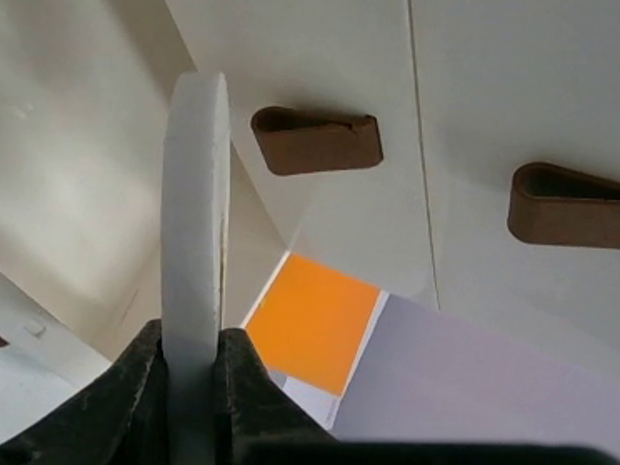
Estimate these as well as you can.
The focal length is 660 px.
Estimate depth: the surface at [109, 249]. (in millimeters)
I'd estimate 315mm.
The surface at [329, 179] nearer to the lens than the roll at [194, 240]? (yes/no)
No
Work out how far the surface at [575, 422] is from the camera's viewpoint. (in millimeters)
Somewhere near 759mm.
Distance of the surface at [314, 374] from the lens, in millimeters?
Close to 612mm.
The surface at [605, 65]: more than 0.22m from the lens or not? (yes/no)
No
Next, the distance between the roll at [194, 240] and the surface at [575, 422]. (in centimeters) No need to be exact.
Just about 74cm.
